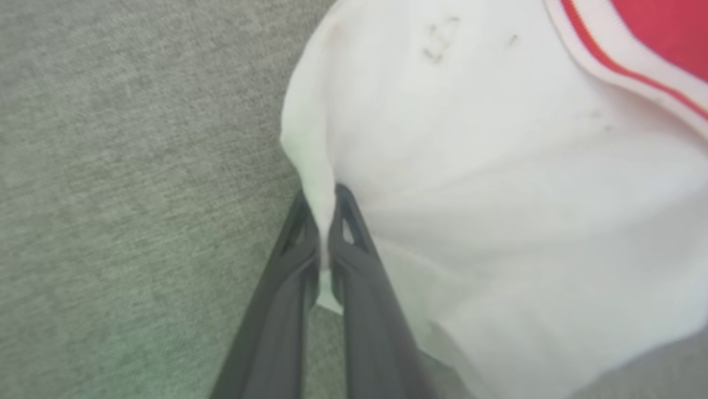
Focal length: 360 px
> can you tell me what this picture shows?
a dark gripper is pinching the edge of a white cloth with red trim, over a grey woven-looking surface.
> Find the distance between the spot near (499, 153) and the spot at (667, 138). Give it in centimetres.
~5.7 cm
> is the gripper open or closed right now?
closed, or very nearly
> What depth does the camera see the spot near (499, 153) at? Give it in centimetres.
The spot near (499, 153) sits about 10.7 cm away.
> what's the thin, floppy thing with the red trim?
a piece of white cloth
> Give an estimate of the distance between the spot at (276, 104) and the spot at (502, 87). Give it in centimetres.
Around 6.6 cm, point to point.
